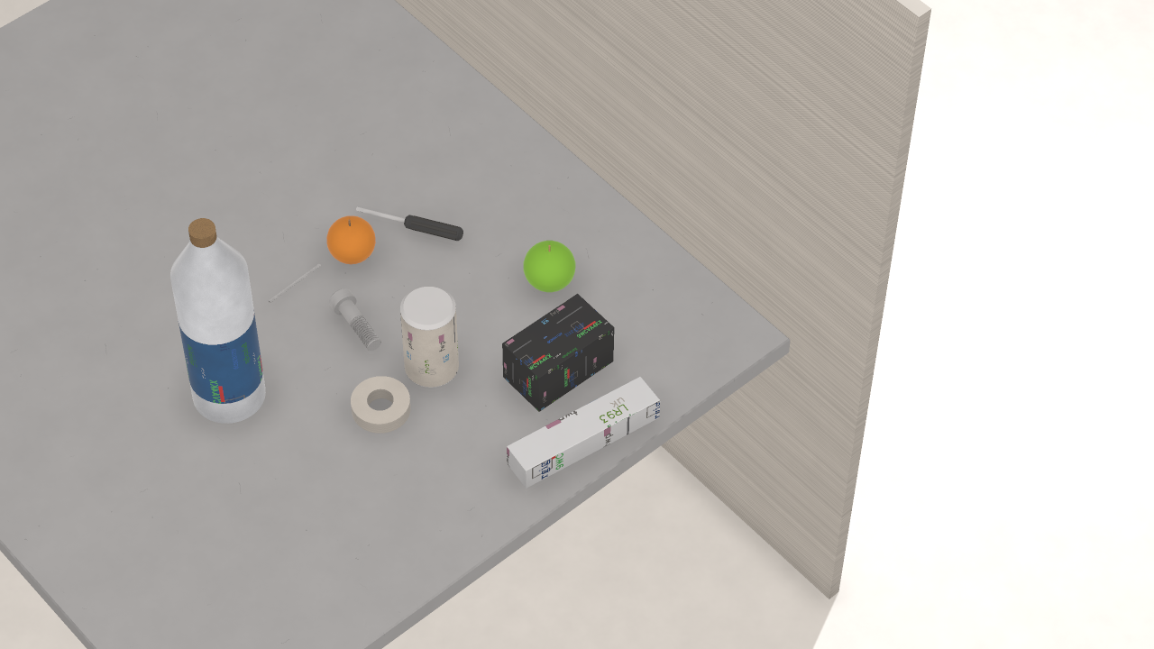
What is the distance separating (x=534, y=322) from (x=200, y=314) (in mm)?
415

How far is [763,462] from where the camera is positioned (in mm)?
3803

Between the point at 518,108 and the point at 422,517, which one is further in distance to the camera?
the point at 518,108

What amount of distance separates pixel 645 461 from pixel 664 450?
35 mm

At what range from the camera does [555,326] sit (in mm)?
3157

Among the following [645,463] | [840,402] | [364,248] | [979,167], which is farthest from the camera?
[979,167]

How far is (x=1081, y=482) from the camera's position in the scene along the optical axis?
4.01m

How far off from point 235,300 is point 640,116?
2.510ft

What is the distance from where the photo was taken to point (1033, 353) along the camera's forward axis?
4156 mm

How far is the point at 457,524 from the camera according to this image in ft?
10.06

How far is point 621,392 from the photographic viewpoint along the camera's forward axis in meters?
3.14

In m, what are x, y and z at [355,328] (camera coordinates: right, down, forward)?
(-0.270, 0.005, 3.217)

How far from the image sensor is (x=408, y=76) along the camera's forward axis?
3.50m

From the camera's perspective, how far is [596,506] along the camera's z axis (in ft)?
13.04

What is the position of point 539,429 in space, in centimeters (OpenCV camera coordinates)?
(-4.4, 12.4, 310.4)

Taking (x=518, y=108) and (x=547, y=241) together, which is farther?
(x=518, y=108)

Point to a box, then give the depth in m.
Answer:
(582, 432), 3.102 m

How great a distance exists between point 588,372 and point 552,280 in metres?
0.13
